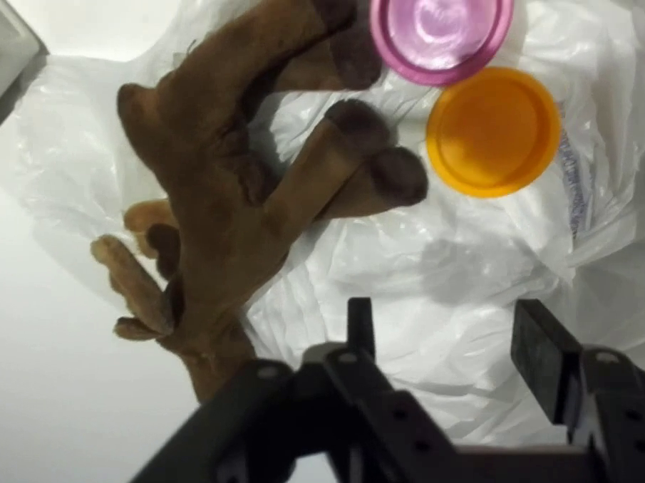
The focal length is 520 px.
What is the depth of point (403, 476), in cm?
8.0
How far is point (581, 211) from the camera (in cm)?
25.6
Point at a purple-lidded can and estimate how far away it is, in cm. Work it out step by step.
Position in the image: (437, 36)
Endpoints: (375, 43), (501, 43)
Size in the image = 501 - 375 = 126 px
Physical size ≈ 4.6 cm
Depth = focal length · physical size / size in the image = 520 · 4.6 / 126 = 19.0 cm
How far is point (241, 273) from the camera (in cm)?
25.4
